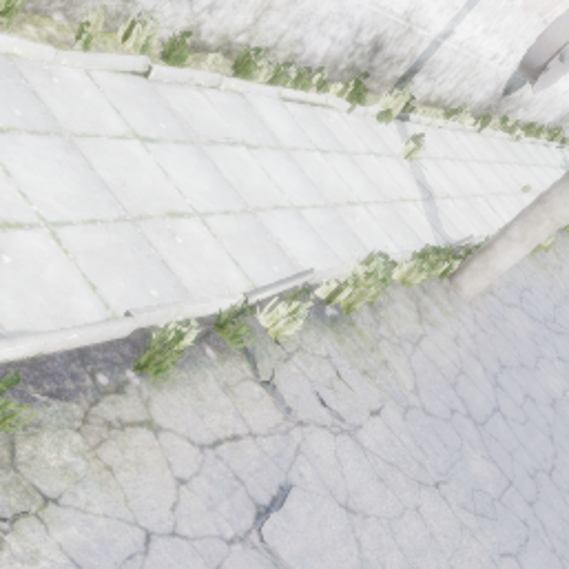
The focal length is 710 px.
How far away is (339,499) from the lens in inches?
219

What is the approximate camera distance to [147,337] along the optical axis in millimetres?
5360

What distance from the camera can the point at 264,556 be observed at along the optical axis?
179 inches

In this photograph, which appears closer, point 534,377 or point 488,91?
point 534,377

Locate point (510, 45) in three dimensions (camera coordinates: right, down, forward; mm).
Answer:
(5044, -5158, 18874)

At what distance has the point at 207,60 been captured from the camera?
10288 millimetres

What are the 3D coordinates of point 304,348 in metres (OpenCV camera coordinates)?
(0.17, 0.65, 6.81)

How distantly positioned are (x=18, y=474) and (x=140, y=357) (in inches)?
62.1

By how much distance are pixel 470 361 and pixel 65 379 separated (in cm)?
628

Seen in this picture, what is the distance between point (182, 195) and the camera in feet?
23.9

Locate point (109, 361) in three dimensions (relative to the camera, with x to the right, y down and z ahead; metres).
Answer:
(-1.23, 0.55, 4.88)

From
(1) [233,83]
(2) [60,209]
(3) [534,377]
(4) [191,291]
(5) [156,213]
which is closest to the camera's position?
(2) [60,209]

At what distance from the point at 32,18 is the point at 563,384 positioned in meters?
8.85

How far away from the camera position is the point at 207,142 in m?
8.55

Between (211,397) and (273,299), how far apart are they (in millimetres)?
1406

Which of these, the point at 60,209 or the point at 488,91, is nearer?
the point at 60,209

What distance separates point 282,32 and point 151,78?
3.35 m

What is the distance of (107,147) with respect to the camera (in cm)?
695

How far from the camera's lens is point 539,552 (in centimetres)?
720

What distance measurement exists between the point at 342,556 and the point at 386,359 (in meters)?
3.11

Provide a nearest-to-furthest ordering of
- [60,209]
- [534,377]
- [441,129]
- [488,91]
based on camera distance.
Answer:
1. [60,209]
2. [534,377]
3. [441,129]
4. [488,91]

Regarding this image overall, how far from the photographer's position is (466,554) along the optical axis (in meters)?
6.25
